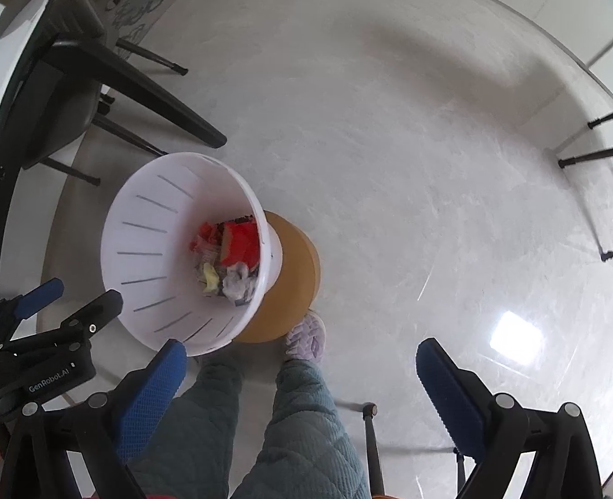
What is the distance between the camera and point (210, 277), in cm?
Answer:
45.5 cm.
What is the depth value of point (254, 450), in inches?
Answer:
31.9 in.
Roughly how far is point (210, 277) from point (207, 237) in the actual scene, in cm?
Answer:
8.1 cm.
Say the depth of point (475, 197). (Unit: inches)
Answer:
29.6 in.
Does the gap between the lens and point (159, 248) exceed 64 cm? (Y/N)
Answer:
N.
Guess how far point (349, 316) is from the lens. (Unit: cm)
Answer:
78.6 cm.
